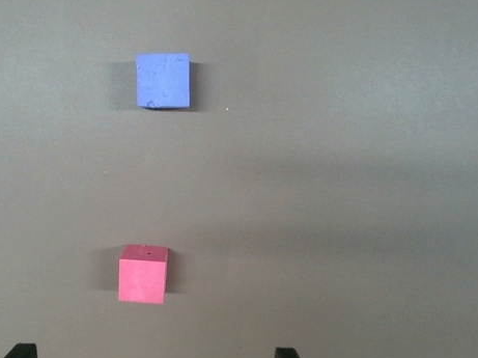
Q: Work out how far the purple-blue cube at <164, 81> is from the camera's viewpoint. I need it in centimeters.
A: About 46.4 centimeters.
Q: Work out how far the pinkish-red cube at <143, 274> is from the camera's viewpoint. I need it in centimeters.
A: About 52.1 centimeters.
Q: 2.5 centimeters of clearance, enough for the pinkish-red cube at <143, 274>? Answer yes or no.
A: No.
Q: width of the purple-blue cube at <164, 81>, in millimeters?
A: About 65 millimeters.
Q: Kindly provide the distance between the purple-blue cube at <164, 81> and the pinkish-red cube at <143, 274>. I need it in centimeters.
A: About 24.0 centimeters.
